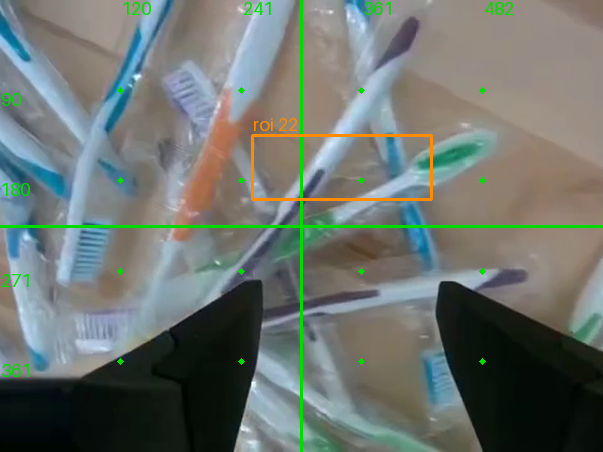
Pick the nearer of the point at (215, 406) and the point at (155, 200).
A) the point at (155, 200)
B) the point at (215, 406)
B) the point at (215, 406)

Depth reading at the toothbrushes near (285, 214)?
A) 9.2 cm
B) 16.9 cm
B) 16.9 cm

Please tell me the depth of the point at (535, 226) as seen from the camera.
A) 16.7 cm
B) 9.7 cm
A) 16.7 cm

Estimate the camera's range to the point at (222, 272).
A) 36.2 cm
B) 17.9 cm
B) 17.9 cm

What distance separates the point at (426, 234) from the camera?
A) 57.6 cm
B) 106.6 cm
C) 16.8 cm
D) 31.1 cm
C) 16.8 cm

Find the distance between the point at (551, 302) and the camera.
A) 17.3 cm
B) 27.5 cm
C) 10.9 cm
A) 17.3 cm

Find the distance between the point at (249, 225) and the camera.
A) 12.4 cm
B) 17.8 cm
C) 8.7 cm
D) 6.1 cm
B) 17.8 cm

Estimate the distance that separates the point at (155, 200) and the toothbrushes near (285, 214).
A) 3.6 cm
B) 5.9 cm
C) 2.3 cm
B) 5.9 cm

